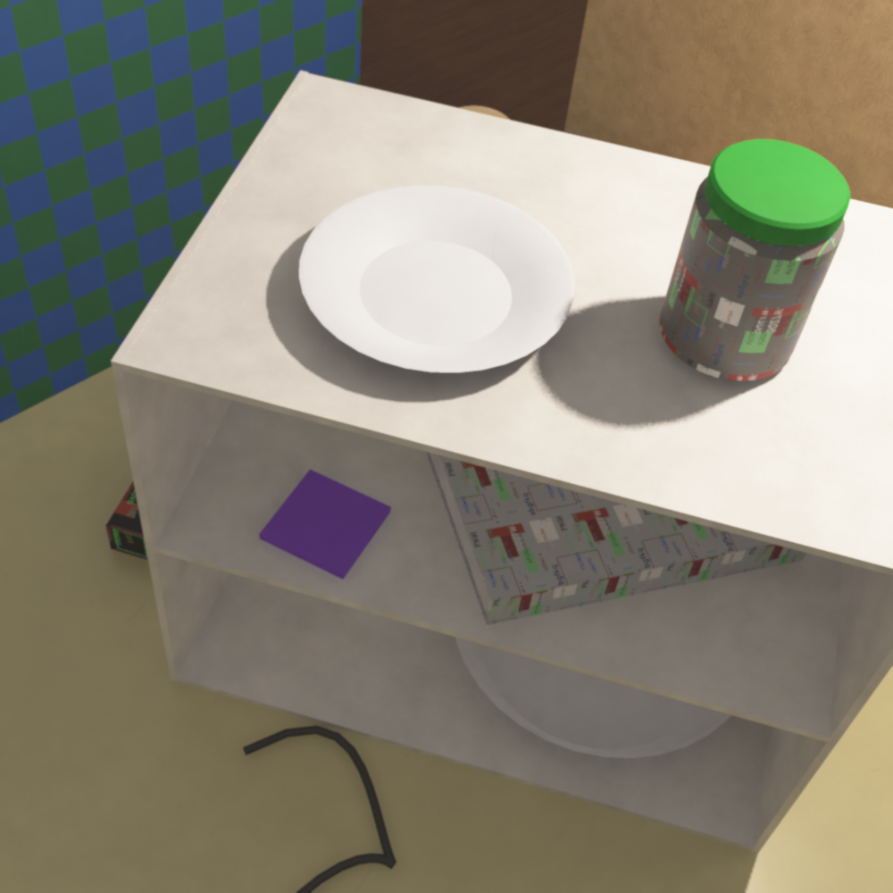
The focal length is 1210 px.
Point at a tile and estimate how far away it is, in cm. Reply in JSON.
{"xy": [325, 523], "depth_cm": 81.0}
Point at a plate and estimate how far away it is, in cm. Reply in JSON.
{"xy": [437, 279], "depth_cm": 72.1}
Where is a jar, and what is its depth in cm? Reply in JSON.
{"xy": [753, 258], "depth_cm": 61.8}
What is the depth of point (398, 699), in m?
0.929
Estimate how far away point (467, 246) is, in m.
0.742
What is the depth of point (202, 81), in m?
1.406
